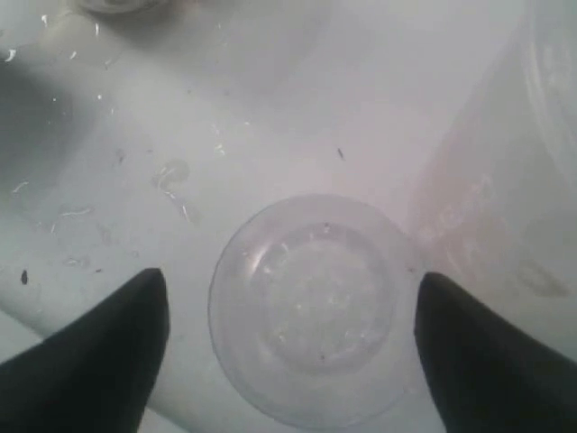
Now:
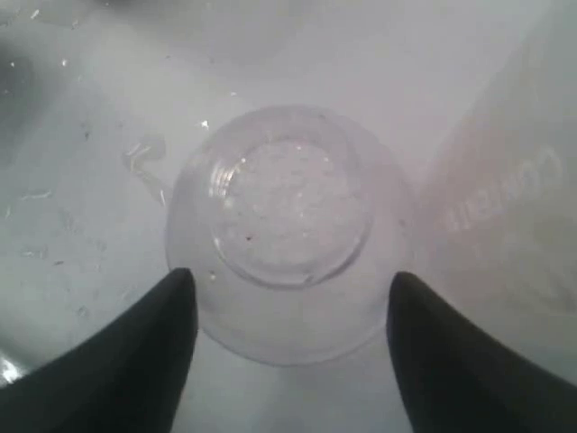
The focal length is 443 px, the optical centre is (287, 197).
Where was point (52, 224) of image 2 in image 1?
[92, 236]
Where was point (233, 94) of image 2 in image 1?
[246, 122]
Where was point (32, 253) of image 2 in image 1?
[76, 261]
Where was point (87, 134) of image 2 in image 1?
[120, 159]
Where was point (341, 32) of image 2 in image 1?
[338, 67]
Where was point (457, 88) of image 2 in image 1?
[439, 116]
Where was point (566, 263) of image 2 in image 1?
[534, 266]
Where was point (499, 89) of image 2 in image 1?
[475, 116]
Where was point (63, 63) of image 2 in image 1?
[98, 97]
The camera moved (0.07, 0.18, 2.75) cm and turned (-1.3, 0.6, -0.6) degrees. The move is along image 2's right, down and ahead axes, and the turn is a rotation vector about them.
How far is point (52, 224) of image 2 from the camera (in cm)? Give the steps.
Match in image 1: (92, 236)
Lens distortion: small
Without the rotation = (92, 236) rotated by (1.3, -0.6, 0.6) degrees = (86, 224)
Shift in x = 86 - 52 = 34 px
Pixels from centre = 86 - 287 = -201 px
Depth = (focal length * move right - pixels from centre * move ahead) / shift = (443 * 0.07 - (-201) * 2.75) / 34 = (31.01 - (-552.75)) / 34 = 583.76 / 34 = 17.2 cm
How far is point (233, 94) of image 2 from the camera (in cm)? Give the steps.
Match in image 1: (246, 122)
Lens distortion: small
Without the rotation = (246, 122) rotated by (1.3, -0.6, 0.6) degrees = (242, 111)
Shift in y = 111 - 94 = 17 px
Pixels from centre = 111 - 197 = -86 px
Depth = (focal length * move down - pixels from centre * move ahead) / shift = (443 * 0.18 - (-86) * 2.75) / 17 = (79.74 - (-236.5)) / 17 = 316.24 / 17 = 18.6 cm
